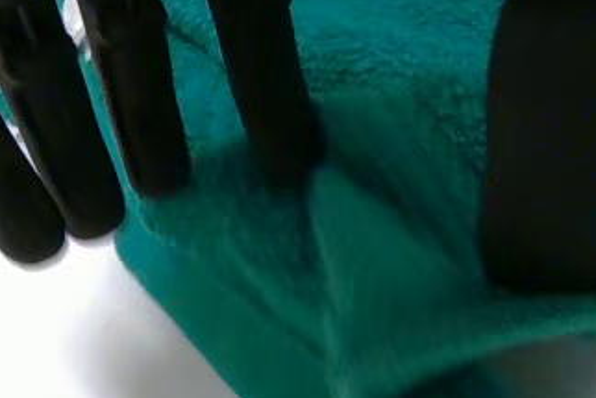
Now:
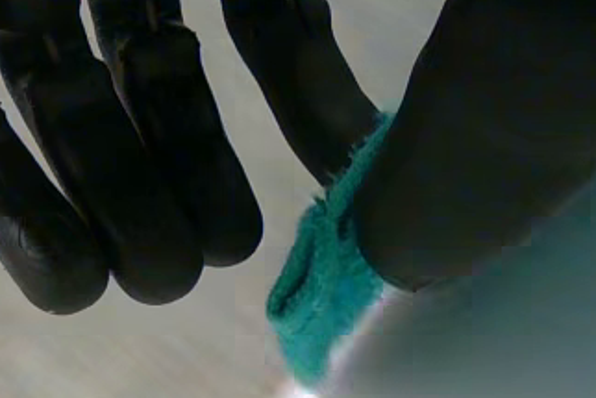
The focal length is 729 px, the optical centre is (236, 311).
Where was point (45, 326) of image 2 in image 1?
out of view
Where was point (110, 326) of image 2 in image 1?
out of view
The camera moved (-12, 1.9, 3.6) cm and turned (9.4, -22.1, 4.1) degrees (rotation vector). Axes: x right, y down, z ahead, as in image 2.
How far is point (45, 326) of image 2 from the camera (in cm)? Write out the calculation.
In image 1: out of view, so can't triangulate
Depth by eye ≈ 51.6 cm
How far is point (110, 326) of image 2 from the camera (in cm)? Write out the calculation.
In image 1: out of view, so can't triangulate
Depth by eye ≈ 52.7 cm
